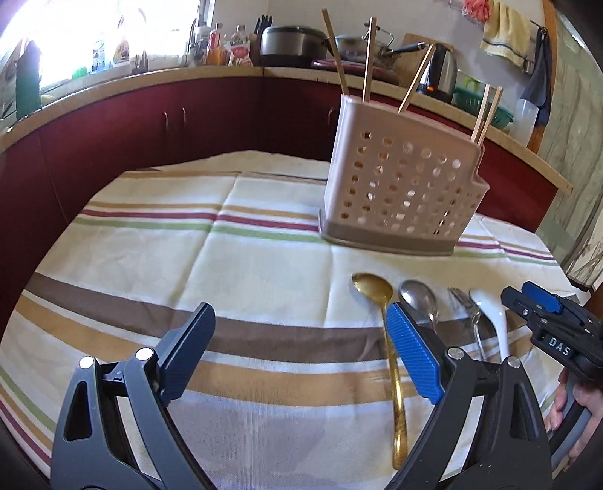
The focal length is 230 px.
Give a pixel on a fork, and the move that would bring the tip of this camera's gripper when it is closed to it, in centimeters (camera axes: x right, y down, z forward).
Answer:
[464,302], offset (17.3, 2.8, 6.5)

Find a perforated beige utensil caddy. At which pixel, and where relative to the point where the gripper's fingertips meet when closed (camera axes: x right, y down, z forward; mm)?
(400, 196), offset (94, -79, 72)

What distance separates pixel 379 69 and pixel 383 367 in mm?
912

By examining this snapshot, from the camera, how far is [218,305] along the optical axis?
0.170m

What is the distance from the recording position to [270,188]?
1.026 ft

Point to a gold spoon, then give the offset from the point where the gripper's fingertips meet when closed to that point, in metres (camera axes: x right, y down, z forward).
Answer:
(375,287), offset (0.067, 0.005, 0.068)

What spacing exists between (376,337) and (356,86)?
0.679m

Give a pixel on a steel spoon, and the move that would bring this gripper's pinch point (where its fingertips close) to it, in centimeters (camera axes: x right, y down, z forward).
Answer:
(418, 302), offset (10.6, 1.8, 5.5)

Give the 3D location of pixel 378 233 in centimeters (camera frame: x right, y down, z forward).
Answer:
(8.2, -1.0, 23.5)

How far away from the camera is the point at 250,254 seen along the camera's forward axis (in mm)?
216

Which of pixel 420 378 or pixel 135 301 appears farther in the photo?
pixel 135 301

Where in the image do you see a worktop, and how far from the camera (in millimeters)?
[151, 264], 186 millimeters

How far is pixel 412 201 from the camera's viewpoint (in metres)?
0.205

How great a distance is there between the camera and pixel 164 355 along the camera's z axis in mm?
66

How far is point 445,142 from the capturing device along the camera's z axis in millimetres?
159

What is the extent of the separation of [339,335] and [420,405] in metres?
0.087

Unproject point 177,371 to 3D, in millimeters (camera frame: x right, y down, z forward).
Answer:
(-45, 47, 66)

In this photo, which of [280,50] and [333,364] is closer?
[333,364]

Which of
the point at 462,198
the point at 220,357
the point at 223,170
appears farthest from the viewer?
the point at 223,170

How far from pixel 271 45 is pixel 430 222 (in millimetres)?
998

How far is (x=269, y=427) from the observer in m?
0.107

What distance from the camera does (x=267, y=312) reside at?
0.565 feet
